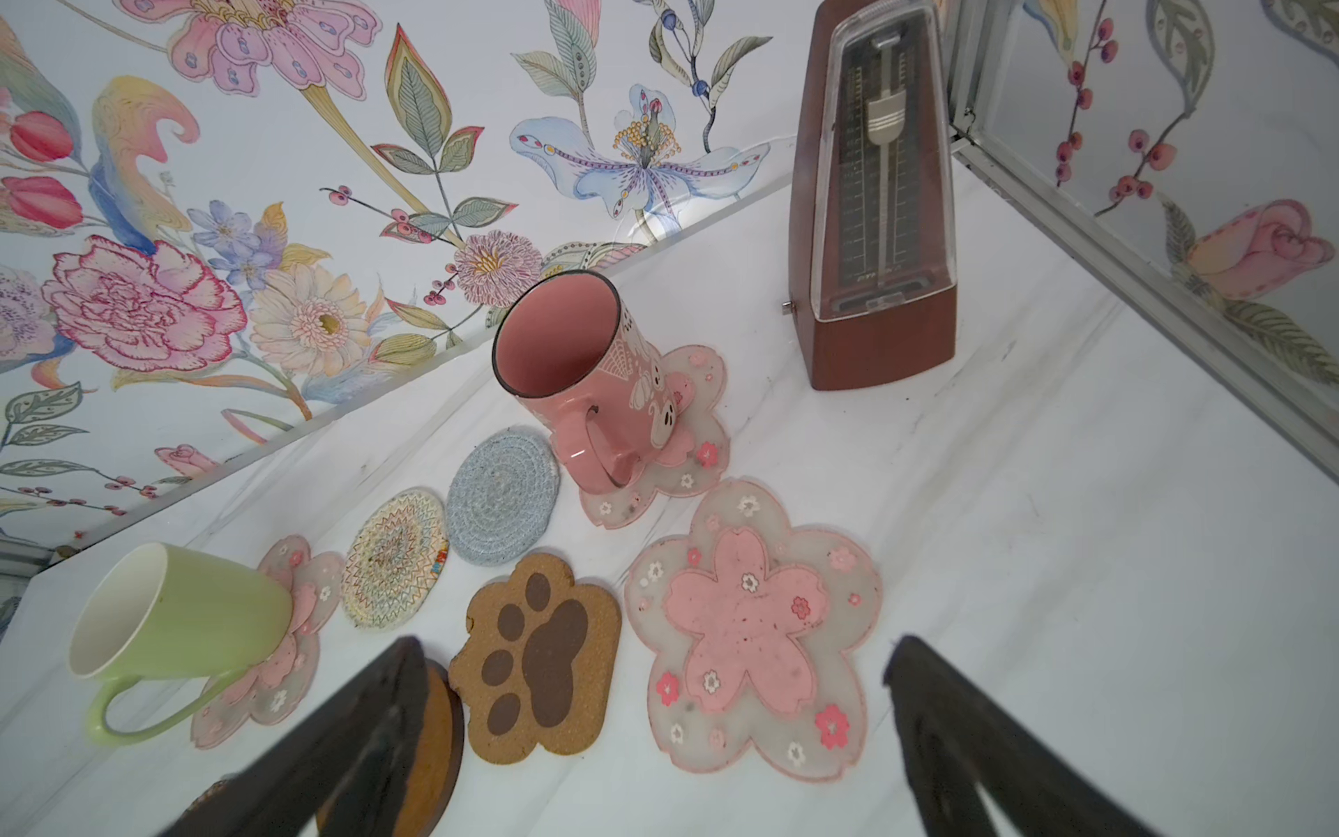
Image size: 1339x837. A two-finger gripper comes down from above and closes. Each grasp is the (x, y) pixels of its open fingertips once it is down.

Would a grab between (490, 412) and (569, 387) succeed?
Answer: Yes

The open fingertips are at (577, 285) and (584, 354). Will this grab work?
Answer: Yes

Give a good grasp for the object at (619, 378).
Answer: [[549, 445], [657, 334]]

